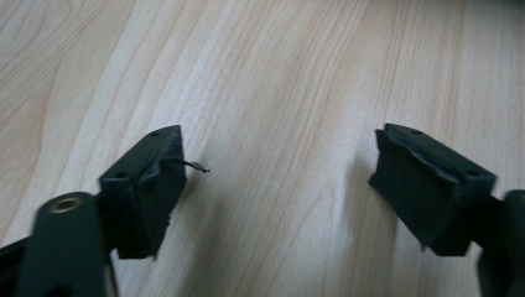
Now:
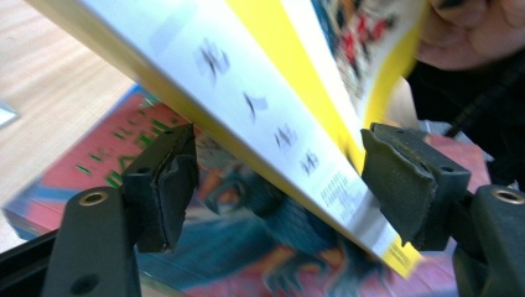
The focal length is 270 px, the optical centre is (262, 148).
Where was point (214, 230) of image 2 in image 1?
out of view
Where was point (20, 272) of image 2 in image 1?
on the gripper
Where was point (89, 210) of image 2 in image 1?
on the gripper
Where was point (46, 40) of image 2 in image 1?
out of view
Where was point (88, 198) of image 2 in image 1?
on the gripper
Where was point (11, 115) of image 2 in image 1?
out of view
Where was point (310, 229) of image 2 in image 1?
out of view
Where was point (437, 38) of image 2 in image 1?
out of view
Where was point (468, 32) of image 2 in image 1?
out of view
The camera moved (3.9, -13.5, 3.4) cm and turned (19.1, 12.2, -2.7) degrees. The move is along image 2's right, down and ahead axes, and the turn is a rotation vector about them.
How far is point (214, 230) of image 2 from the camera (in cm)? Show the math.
In image 1: out of view, so can't triangulate
Estimated depth ≈ 12.9 cm
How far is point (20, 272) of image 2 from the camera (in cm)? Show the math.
In image 1: it moves with the camera, so can't triangulate
Estimated depth ≈ 6.1 cm
